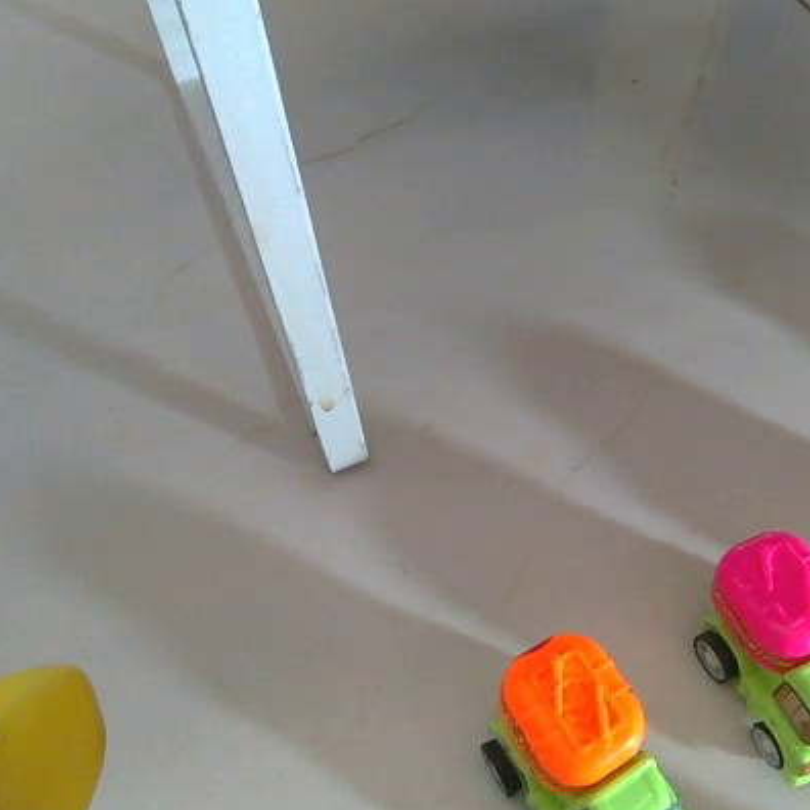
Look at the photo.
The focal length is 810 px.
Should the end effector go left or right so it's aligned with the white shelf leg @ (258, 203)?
left

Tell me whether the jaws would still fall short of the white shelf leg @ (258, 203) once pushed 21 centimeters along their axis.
nope

